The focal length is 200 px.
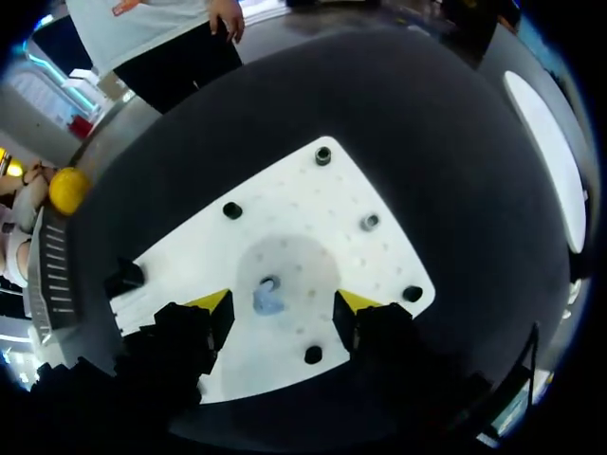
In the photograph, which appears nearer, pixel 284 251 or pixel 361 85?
pixel 284 251

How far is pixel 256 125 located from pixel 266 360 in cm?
20.3

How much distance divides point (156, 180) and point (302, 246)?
17.2 centimetres

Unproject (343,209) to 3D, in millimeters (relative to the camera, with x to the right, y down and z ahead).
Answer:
(36, -9, 139)

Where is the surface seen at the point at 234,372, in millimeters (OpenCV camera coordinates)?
(-45, 119, 121)

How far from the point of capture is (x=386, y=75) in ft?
0.566

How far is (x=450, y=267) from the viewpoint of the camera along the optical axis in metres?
0.120

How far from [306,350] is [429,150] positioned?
19.5 centimetres

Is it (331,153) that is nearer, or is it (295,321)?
(295,321)

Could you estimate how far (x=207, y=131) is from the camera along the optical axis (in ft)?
0.607

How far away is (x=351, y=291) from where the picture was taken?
0.125 meters

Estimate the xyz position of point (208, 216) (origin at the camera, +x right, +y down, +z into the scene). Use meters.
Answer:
(-0.069, -0.004, 0.154)

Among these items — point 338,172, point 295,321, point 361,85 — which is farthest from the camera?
point 361,85

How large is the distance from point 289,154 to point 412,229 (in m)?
0.116

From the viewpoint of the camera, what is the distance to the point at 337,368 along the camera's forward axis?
11.5 cm

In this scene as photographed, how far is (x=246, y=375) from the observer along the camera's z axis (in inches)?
4.69

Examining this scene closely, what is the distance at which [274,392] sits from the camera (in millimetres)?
115

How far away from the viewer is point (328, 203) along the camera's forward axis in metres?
0.142

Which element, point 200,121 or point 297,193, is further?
point 200,121

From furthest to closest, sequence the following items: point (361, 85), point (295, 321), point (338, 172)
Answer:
point (361, 85) → point (338, 172) → point (295, 321)

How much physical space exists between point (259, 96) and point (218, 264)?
177 mm

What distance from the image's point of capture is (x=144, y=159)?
0.637 feet

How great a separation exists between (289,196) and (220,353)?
13.5 centimetres
